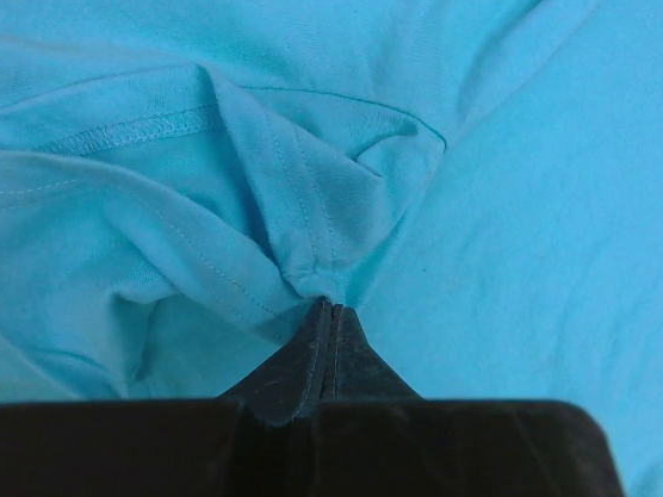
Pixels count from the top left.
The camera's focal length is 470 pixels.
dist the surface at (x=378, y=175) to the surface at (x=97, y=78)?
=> Approx. 0.092m.
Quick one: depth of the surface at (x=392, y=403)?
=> Approx. 0.034m.
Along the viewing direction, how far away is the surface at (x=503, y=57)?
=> Approx. 0.173m.
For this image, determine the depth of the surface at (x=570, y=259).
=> Approx. 0.200m.
